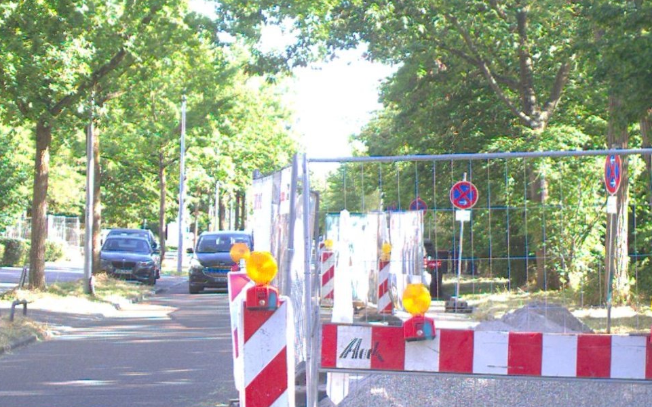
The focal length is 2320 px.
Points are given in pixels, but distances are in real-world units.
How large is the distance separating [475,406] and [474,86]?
46.4 meters

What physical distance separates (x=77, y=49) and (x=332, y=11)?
19.7 ft

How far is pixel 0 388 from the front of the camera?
23970mm

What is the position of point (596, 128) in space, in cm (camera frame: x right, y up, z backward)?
(587, 163, -5059)

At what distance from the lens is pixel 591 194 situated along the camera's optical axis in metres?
52.3

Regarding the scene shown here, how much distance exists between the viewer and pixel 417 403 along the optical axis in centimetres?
1831

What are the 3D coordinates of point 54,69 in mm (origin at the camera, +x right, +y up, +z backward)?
(-5463, 2691, -46816)

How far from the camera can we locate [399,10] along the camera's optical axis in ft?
168

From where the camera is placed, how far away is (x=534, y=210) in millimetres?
60869

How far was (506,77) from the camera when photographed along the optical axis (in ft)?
202

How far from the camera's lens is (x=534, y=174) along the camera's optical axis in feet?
190

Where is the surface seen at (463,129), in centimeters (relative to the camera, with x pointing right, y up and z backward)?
(390, 210, -6637)

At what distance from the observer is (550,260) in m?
61.5

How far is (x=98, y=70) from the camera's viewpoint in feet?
158
